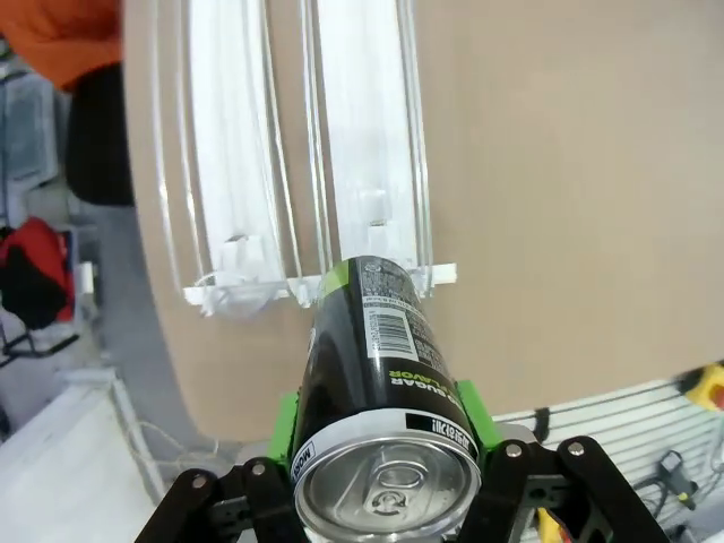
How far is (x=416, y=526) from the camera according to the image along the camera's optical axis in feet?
0.36

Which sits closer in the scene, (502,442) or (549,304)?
(502,442)

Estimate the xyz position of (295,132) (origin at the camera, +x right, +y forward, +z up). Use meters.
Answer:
(-0.062, 0.322, 0.134)

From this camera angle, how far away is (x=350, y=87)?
30.8 cm

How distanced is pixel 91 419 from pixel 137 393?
0.739ft

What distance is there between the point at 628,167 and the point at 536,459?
0.35m

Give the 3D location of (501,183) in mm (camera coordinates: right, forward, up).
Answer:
(116, 337, 96)

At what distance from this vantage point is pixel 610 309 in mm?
373

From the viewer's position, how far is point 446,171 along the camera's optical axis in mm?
334

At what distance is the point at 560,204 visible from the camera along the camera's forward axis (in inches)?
13.46

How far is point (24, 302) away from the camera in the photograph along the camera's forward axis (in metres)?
1.05

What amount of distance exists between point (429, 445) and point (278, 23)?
344 millimetres

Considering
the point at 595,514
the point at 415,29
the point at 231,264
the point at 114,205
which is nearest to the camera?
the point at 595,514

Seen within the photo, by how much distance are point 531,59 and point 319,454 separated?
35.7 centimetres

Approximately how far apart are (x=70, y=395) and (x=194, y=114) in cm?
161.4

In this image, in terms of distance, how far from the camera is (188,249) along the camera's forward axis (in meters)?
0.35

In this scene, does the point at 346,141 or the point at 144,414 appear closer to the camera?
the point at 346,141

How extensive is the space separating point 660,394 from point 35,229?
1679mm

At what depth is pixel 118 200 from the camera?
82.1 cm

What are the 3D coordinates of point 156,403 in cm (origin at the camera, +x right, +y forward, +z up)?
(-83.7, 141.9, -43.2)

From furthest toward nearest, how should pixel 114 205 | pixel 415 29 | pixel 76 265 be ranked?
pixel 76 265 → pixel 114 205 → pixel 415 29

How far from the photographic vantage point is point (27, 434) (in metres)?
1.05

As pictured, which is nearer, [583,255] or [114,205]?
[583,255]
